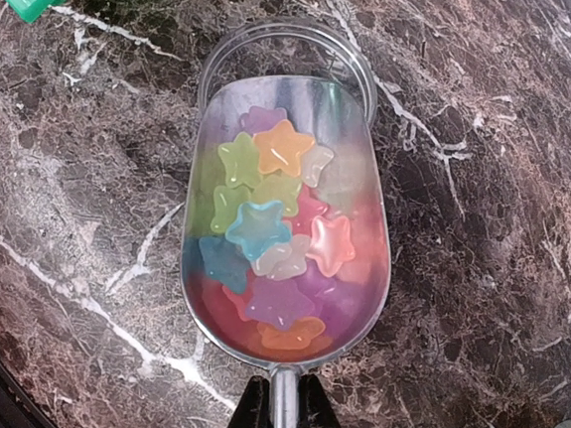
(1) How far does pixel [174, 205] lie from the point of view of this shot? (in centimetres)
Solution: 19.4
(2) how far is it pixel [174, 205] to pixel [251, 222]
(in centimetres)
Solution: 10.7
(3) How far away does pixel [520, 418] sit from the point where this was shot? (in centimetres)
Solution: 21.0
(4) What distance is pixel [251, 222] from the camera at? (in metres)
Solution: 0.103
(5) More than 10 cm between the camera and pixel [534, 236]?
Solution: Yes.
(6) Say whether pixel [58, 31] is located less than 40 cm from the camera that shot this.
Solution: Yes.
